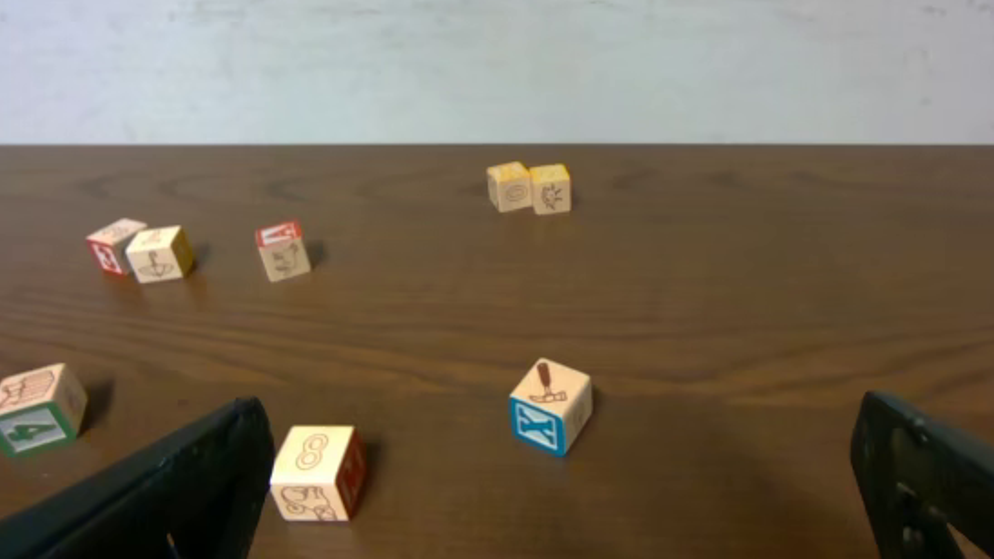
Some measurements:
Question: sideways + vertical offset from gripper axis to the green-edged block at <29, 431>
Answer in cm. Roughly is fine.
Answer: Left by 26 cm, then down by 14 cm

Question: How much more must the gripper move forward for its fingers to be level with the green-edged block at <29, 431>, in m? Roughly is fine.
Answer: Around 0.15 m

